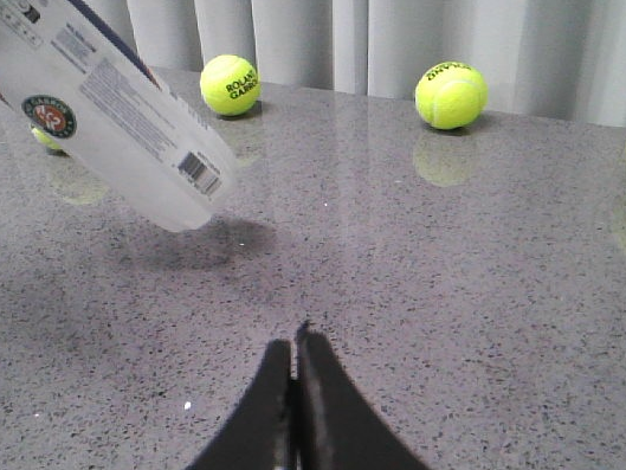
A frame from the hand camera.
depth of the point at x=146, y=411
around 30.6 cm

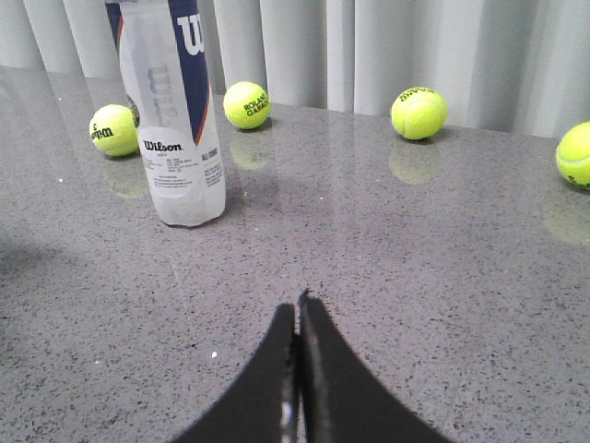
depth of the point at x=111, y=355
around 31.4 cm

